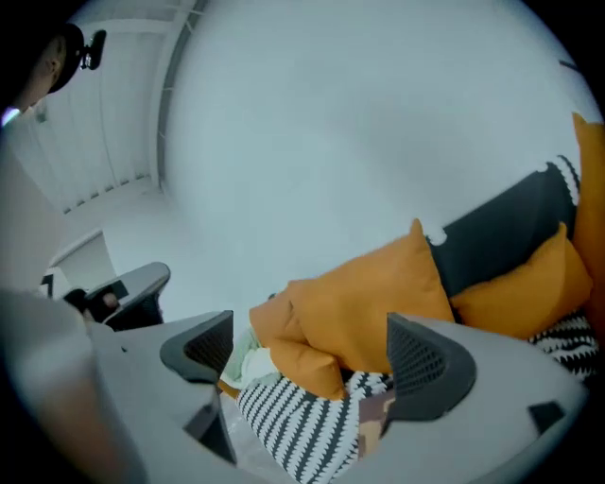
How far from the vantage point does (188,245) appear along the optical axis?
5.312 feet

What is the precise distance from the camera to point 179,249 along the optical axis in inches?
60.65

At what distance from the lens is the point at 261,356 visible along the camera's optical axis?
0.63 m

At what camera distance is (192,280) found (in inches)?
59.12

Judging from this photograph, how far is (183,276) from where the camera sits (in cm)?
146.2

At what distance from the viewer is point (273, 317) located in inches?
26.47

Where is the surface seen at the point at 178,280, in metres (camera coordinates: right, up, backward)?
(-1.571, -0.494, -1.405)

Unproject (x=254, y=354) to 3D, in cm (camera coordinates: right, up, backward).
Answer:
(-28.0, -64.9, -65.8)

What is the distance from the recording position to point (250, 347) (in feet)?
2.37

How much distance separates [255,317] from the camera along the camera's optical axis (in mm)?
792

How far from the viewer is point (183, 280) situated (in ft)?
4.74
